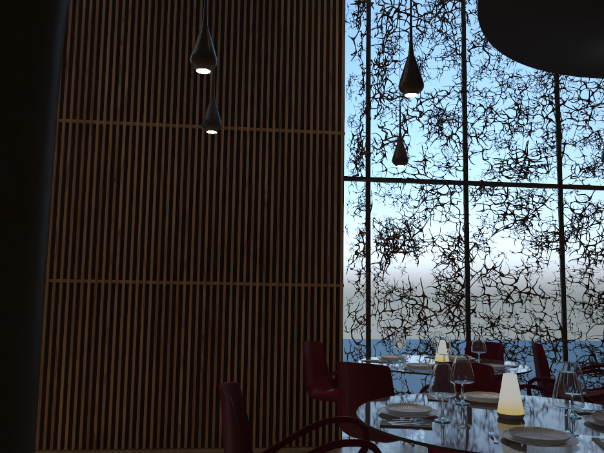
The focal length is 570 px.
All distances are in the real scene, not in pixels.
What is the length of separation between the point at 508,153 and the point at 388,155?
1.58 meters

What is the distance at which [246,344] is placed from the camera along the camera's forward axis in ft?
22.5

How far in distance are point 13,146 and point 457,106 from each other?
286 inches

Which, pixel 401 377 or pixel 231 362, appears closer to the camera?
pixel 231 362

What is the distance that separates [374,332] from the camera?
7.44 meters

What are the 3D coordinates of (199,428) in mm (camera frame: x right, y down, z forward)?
(-1199, 2351, 6623)

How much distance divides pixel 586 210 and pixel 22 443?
806 centimetres

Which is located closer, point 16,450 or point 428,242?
point 16,450

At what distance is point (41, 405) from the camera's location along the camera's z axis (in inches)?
256

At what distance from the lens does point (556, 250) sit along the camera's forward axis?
24.7ft

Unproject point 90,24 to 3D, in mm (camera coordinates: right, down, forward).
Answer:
(-2601, -2481, 7085)

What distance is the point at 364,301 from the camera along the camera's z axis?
748cm

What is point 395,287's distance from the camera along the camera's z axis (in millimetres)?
7188

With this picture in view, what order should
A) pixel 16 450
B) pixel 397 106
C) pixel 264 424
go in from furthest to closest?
pixel 397 106, pixel 264 424, pixel 16 450

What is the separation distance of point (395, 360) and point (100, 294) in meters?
3.48

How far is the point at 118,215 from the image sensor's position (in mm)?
6884

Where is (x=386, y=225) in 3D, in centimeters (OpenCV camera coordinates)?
(110, -1, 739)

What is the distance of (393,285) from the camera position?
297 inches

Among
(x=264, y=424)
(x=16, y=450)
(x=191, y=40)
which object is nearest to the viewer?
(x=16, y=450)

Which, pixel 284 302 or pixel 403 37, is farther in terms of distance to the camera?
pixel 403 37

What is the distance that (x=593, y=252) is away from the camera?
7731 mm

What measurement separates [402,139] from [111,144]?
11.8ft

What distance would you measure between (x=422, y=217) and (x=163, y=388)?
3957 mm
